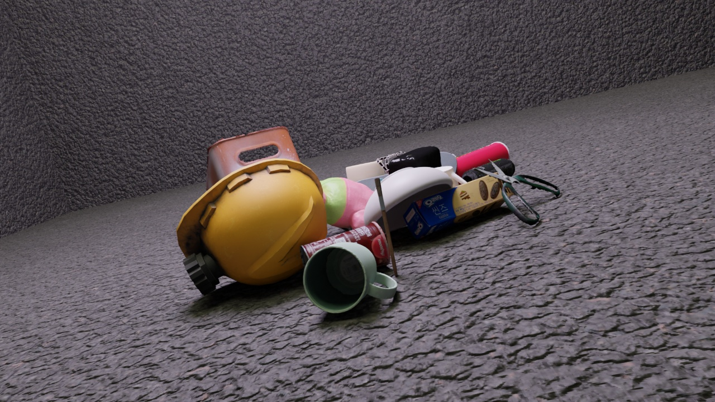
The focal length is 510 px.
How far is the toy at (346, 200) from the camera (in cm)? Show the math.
Edge pixels: (323, 192), (373, 192)
Actual size ≈ 10.1 cm
Size in the image = 373 − 323 = 50 px
Depth = focal length × actual size ÷ size in the image = 510 × 10.1 ÷ 50 = 103.0 cm
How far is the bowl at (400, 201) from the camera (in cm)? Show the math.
Edge pixels: (366, 225), (435, 168)
Actual size ≈ 16.1 cm
Size in the image = √((435 − 366)² + (225 − 168)²) = 89 px
Depth = focal length × actual size ÷ size in the image = 510 × 16.1 ÷ 89 = 92.3 cm
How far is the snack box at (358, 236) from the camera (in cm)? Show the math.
Edge pixels: (301, 246), (387, 246)
Actual size ≈ 13.1 cm
Size in the image = 387 − 301 = 86 px
Depth = focal length × actual size ÷ size in the image = 510 × 13.1 ÷ 86 = 77.7 cm
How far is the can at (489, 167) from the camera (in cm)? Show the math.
Edge pixels: (463, 174), (515, 167)
Actual size ≈ 12.0 cm
Size in the image = √((515 − 463)² + (174 − 167)²) = 52 px
Depth = focal length × actual size ÷ size in the image = 510 × 12.0 ÷ 52 = 117.7 cm
